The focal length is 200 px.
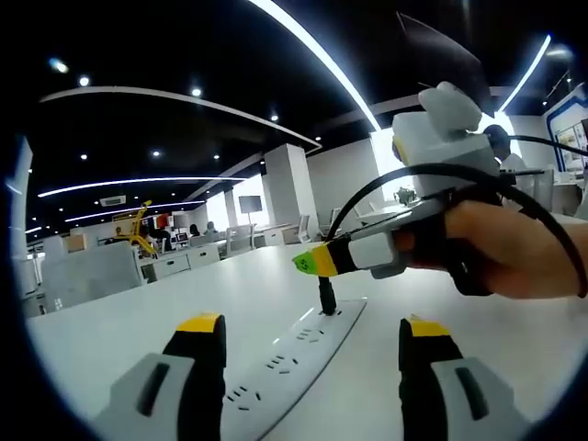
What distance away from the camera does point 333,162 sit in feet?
16.915

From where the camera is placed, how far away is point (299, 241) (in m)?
3.444

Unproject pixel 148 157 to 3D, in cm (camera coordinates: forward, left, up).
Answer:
(295.2, 351.4, 149.2)

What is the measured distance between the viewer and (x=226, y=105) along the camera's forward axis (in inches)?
97.40

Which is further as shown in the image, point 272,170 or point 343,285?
point 272,170

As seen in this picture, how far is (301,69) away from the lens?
2.111 metres

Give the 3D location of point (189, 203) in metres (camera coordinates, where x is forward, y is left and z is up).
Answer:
(5.658, 4.047, 0.760)

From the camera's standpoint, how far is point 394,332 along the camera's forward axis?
140 mm

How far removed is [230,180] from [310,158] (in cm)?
266.0

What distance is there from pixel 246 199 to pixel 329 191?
7.912 ft

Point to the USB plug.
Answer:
(325, 296)

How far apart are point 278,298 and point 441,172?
26.0cm

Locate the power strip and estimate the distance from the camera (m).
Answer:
[294,354], 0.138 m

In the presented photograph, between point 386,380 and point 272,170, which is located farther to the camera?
point 272,170

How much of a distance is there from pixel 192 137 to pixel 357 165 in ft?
12.999

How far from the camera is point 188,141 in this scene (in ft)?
10.233

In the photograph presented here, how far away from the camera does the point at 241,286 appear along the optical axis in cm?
36.3

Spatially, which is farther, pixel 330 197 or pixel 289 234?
pixel 330 197

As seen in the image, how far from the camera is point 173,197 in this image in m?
5.344
